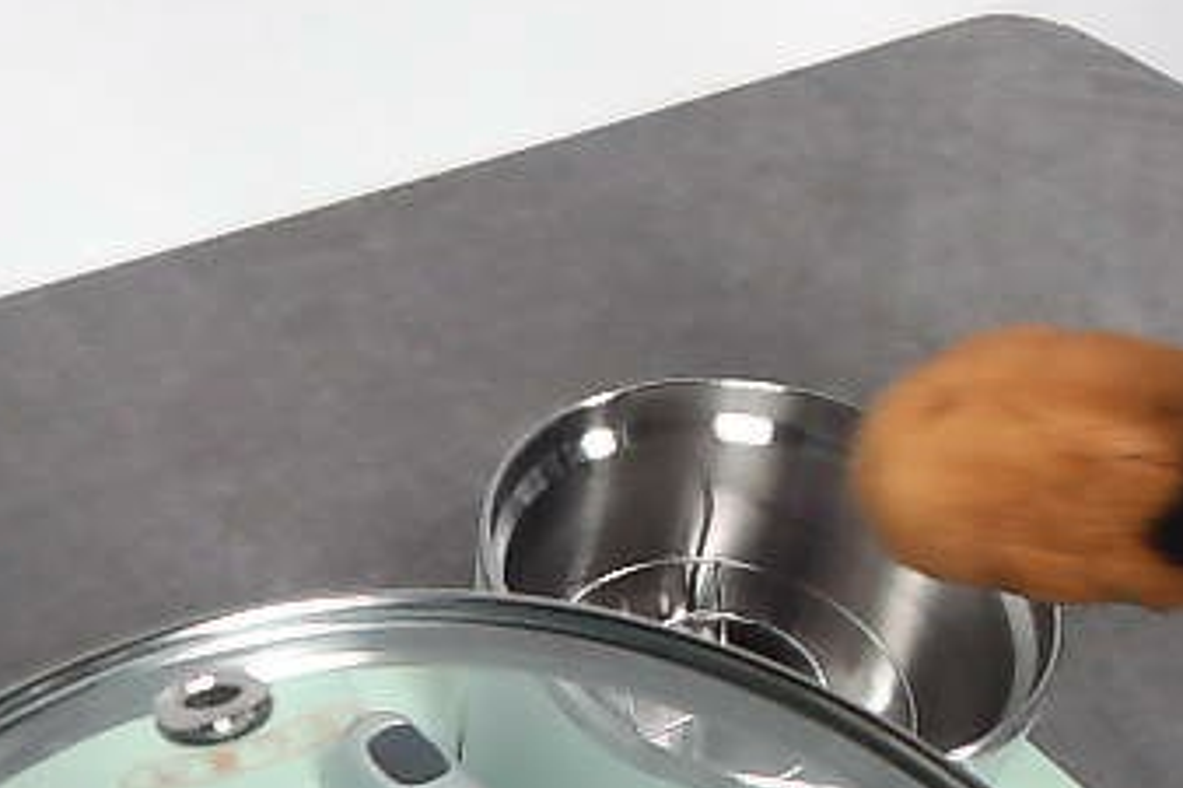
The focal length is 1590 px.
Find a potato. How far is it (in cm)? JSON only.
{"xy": [1023, 460], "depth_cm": 27.7}
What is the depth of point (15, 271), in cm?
73.6
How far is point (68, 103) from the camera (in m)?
0.699
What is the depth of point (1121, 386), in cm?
27.2
